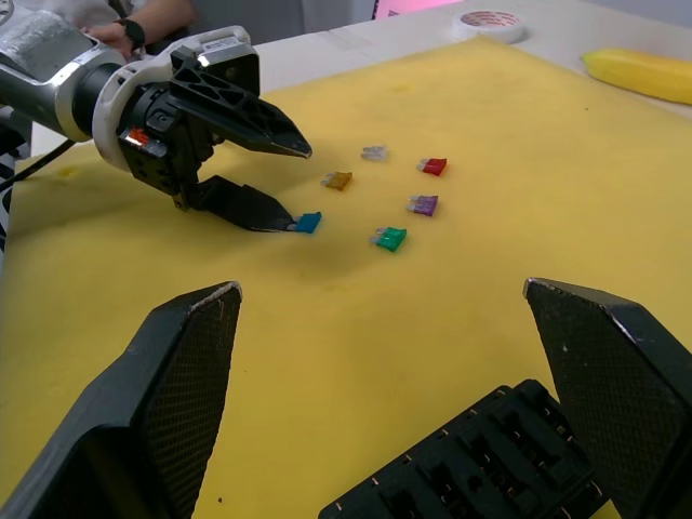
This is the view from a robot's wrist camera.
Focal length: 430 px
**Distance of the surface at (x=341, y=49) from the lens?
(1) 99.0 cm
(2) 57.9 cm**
2

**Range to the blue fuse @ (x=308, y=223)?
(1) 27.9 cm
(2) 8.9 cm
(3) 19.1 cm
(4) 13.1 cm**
1

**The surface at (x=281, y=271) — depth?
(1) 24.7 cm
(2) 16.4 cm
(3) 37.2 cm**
1

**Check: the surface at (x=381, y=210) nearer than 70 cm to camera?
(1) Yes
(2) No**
1

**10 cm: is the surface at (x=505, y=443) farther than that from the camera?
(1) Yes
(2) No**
1

